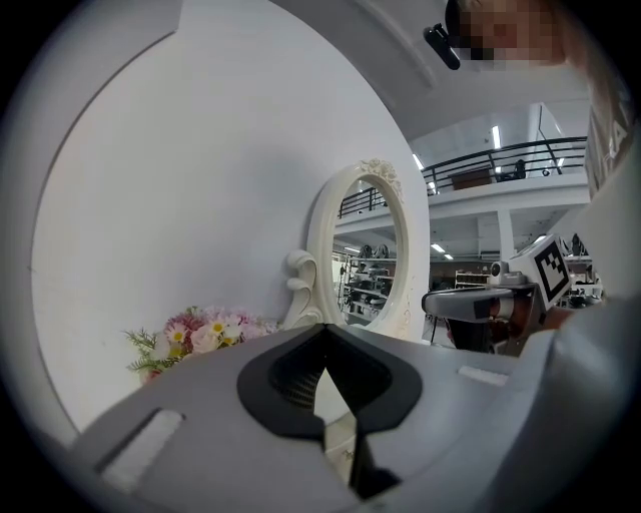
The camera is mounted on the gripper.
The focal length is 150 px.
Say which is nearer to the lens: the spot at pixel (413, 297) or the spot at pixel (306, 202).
the spot at pixel (306, 202)
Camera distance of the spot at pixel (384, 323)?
about 21.5 in
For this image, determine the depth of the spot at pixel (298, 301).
about 13.3 in
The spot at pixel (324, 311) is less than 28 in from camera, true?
yes
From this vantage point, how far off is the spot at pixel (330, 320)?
about 14.4 in
